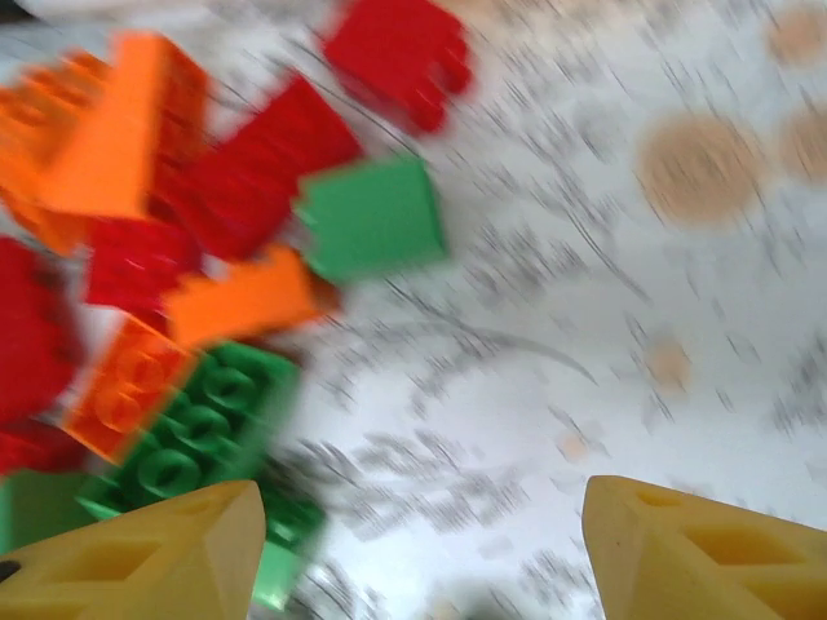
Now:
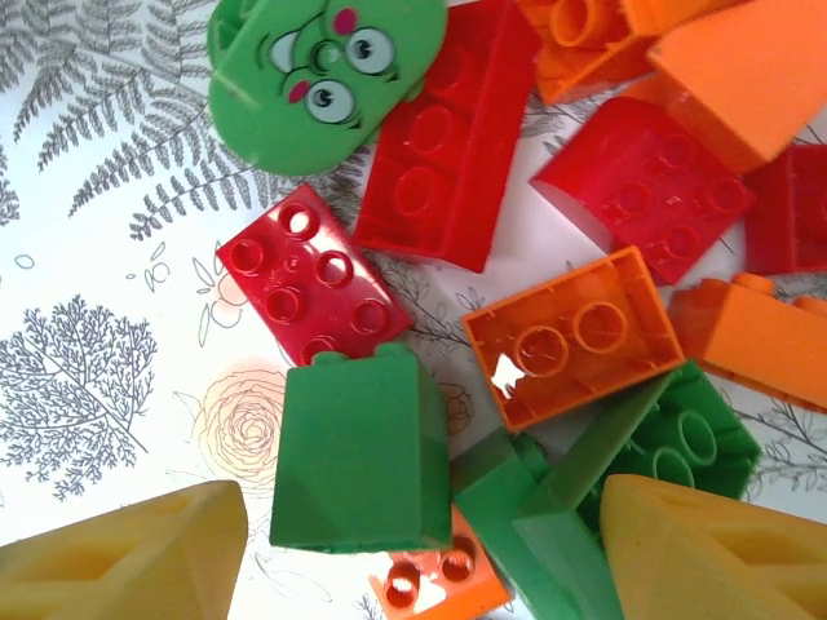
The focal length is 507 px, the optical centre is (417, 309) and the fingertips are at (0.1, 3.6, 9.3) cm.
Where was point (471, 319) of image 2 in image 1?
[75, 423]
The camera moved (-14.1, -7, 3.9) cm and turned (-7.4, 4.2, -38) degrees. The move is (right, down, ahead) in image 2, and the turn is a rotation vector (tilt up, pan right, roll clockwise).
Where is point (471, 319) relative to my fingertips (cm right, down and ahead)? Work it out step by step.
Same point in image 1: (75, 423)
Lens distortion: small
With the camera's turn undone = (75, 423) rotated by (7.4, -4.2, 38) degrees = (41, 105)
Parallax in x = 41 - 471 = -430 px
Pixels from centre = 41 - 417 = -376 px
Depth = (focal length · move right - pixels from centre · move ahead) / parallax = (507 · (-14.1) - (-376) · 3.9) / (-430) = (-7148.7 - (-1466.4)) / (-430) = -5682.3 / (-430) = 13.2 cm
Right of the camera = (x - centre x) · depth / focal length = (471 - 417) · 13.2 / 507 = 1.4 cm
Down from the camera = (y - centre y) · depth / focal length = (319 - 309) · 13.2 / 507 = 0.3 cm
Offset = (right, down, depth) - fingertips = (1.4, 0.3, 13.2) - (0.1, 3.6, 9.3) = (1.3, -3.3, 3.9) cm
Between the fingers? no
